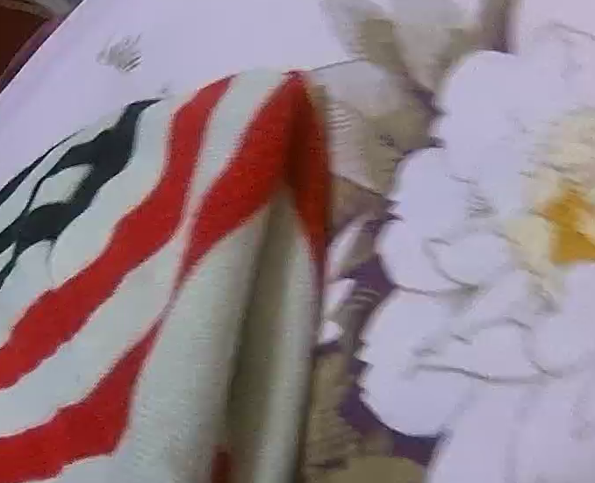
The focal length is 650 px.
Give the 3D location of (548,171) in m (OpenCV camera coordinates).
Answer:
(0.054, -0.016, 0.132)

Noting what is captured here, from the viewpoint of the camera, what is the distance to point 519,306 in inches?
4.87

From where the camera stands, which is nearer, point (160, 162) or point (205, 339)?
point (205, 339)

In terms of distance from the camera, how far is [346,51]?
201 millimetres

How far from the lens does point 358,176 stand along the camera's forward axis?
176 millimetres

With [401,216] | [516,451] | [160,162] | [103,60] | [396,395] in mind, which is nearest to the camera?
[516,451]

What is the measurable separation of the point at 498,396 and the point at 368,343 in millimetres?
38

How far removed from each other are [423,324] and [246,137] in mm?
72

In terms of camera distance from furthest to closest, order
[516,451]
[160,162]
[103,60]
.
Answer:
[103,60] → [160,162] → [516,451]

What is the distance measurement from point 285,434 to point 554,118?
0.095 m

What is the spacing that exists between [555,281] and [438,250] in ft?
0.104

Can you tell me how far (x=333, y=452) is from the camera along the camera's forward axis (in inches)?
5.53

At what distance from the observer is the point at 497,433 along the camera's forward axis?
115 mm

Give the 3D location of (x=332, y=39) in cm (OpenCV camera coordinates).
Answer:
(1.3, -6.7, 20.8)

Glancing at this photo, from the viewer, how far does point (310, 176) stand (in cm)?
18.1

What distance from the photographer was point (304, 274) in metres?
0.167

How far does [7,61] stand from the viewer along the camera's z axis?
1.583 meters

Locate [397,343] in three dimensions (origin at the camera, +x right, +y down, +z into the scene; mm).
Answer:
(23, 22, 142)

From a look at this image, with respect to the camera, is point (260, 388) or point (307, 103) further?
point (307, 103)

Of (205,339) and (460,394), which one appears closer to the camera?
(460,394)

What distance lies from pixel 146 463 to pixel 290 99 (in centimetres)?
10.7

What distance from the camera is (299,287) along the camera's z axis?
0.165 metres
